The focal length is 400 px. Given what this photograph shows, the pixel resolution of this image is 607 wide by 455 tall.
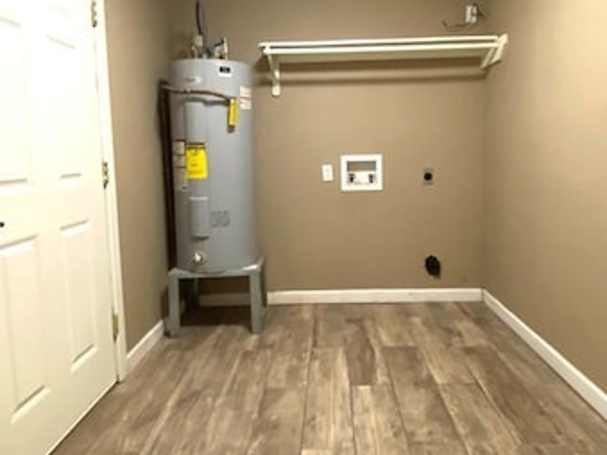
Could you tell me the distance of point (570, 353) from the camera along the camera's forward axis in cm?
187

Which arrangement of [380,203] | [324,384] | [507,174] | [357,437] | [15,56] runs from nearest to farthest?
[15,56] → [357,437] → [324,384] → [507,174] → [380,203]

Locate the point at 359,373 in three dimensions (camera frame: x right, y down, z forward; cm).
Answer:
(29, 69, 207)

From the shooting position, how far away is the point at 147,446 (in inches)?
65.5

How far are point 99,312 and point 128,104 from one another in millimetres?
1049

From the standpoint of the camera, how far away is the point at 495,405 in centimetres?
177

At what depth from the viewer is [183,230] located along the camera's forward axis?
8.07 ft

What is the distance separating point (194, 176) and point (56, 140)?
2.83 ft

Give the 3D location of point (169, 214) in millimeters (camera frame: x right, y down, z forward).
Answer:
(-879, -126, 2761)

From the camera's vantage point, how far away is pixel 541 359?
2.11 meters

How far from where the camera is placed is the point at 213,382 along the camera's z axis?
81.7 inches

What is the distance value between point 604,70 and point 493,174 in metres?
1.17

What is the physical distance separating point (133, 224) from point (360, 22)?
1946mm

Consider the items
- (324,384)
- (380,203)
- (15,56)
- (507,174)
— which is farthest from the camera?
(380,203)

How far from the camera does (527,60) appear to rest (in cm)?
205

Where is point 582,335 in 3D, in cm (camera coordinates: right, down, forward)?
(123, 45, 176)

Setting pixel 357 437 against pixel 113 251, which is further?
pixel 113 251

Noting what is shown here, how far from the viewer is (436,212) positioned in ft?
9.30

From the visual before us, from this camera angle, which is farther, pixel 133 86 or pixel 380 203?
pixel 380 203

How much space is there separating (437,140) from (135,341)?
88.4 inches

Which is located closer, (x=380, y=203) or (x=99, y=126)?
(x=99, y=126)

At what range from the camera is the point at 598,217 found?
5.17 ft

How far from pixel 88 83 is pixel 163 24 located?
1.06 m
